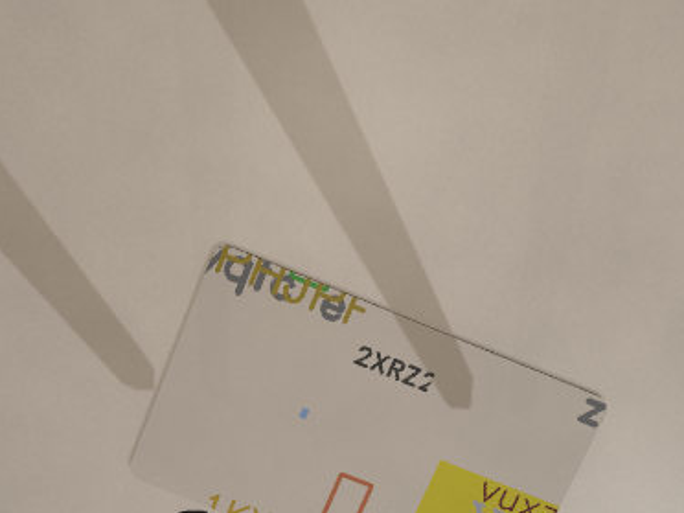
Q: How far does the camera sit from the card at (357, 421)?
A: ~17.4 cm
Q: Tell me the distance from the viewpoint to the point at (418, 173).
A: ~16.3 cm
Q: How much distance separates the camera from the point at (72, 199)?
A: ~16.7 cm
